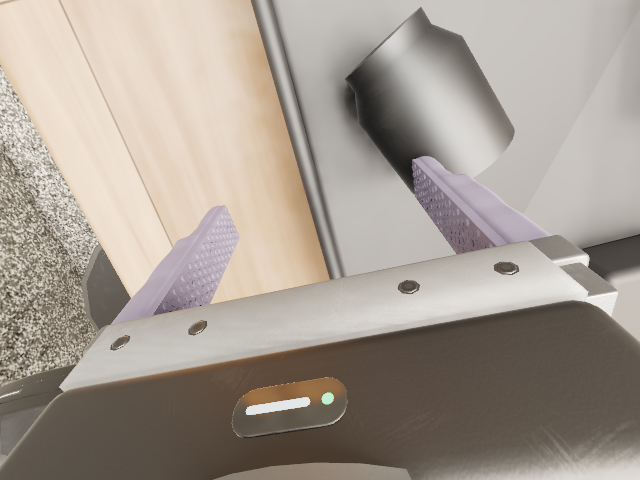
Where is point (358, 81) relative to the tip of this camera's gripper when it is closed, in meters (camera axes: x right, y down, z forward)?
(0.021, -0.065, -0.013)

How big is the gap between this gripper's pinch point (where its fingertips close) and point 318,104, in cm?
7.9

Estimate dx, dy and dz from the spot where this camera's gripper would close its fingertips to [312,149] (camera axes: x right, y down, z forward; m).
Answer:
(-0.006, -0.043, 0.043)

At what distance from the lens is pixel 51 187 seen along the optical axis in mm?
983

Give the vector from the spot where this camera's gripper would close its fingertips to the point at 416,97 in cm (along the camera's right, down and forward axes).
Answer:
(4.9, -4.9, -2.8)

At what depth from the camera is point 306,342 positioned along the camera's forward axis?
0.06m

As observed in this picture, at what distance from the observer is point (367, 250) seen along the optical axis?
264 millimetres

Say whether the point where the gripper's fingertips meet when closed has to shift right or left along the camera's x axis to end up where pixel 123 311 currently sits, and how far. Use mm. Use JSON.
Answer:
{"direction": "left", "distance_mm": 69}

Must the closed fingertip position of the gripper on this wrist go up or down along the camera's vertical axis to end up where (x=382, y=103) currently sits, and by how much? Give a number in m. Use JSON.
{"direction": "up", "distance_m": 0.050}

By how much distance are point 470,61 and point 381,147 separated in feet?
0.20

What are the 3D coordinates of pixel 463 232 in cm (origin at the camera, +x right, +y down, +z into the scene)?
(5.3, -0.3, 11.4)

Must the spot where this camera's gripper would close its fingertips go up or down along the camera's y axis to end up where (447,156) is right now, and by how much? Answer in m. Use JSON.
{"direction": "up", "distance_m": 0.023}

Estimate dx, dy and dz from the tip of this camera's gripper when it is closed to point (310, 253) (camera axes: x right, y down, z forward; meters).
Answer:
(-0.008, 0.035, 0.086)

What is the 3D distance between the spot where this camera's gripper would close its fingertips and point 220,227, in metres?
0.06

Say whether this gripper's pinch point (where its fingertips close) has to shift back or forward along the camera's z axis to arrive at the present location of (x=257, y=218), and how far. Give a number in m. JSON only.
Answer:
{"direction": "forward", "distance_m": 0.070}

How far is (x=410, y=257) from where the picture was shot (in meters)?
0.27

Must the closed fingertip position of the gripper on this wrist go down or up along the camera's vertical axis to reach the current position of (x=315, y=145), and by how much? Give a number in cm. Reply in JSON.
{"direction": "up", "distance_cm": 4.6}

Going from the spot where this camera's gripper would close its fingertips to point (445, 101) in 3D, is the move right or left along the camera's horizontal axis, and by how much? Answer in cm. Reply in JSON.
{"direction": "right", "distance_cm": 6.3}

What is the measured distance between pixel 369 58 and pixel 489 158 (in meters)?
0.08

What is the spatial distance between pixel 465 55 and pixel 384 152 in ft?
0.21
